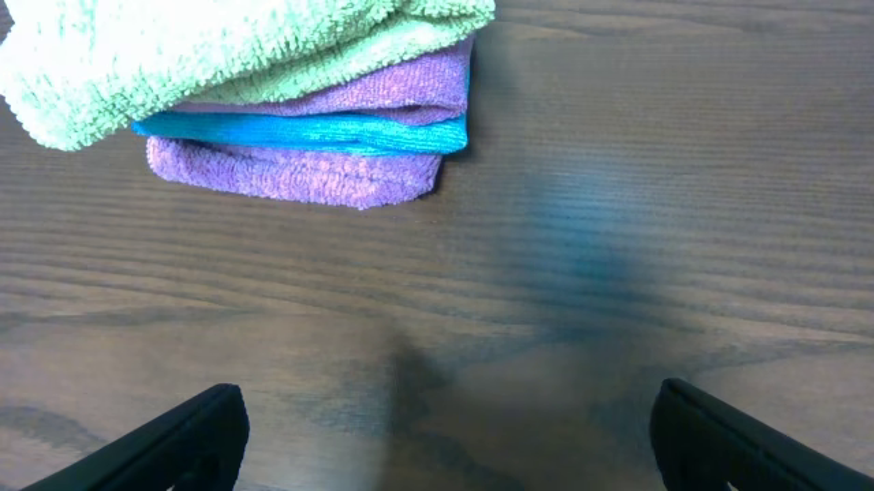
**For the gripper to line up with the green cloth at pixel (107, 60), what vertical move in the gripper's own frame is needed?**
Up 2.5 inches.

**what's the side-to-side gap from the fingers to the green cloth at pixel (107, 60)**
Left 4.1 inches.

**Project the fingertip-to-green cloth at pixel (107, 60) vector onto the approach axis: how long is it?**
3.1 inches.

